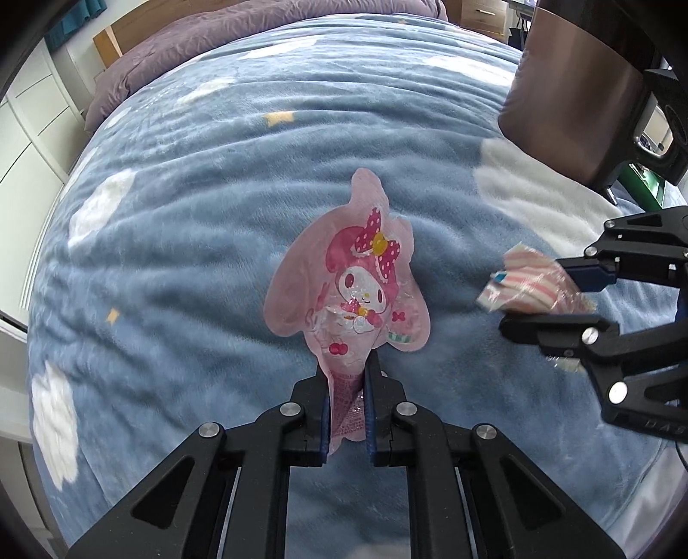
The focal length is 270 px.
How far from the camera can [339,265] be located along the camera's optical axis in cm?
9.0

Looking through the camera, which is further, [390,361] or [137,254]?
[137,254]

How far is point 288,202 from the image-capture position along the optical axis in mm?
161

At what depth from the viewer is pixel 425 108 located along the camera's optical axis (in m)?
0.196

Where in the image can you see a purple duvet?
(206, 39)

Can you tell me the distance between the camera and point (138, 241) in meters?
0.164

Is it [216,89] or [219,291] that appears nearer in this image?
[219,291]

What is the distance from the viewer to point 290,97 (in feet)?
0.726

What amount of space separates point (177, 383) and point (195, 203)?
131mm

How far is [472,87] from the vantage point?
229 mm

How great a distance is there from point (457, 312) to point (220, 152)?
0.224 metres

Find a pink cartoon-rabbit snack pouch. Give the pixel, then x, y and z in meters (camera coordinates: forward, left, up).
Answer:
(352, 279), at (0.096, -0.003, 0.004)

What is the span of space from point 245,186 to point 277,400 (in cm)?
14.5

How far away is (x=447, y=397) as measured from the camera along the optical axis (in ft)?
0.380

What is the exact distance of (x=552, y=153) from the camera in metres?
0.162

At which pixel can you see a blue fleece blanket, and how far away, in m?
(206,206), 0.169 m

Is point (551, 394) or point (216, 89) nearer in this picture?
point (551, 394)

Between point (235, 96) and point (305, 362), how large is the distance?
1.084ft

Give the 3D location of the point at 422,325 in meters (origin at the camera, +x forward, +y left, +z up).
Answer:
(0.125, -0.038, -0.017)

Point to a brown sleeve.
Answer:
[572, 94]

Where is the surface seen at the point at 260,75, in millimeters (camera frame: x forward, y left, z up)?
(277, 125, 315)
